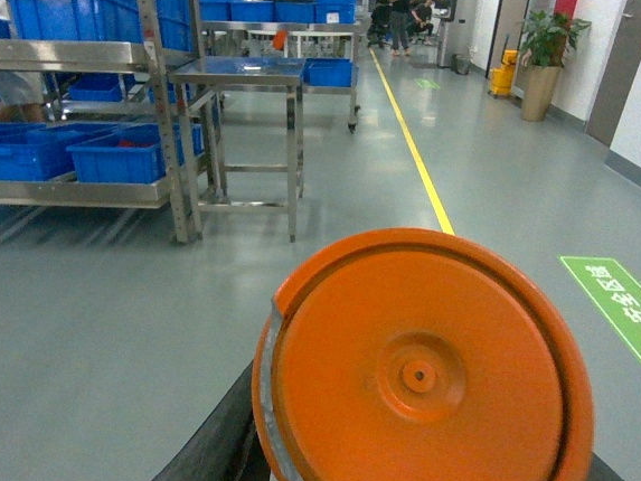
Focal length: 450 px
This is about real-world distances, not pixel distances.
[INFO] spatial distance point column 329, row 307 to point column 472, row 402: 2.5 cm
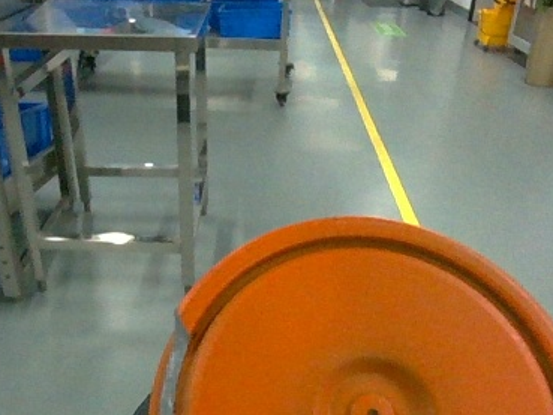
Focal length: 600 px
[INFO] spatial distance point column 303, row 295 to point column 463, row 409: 2.1 cm
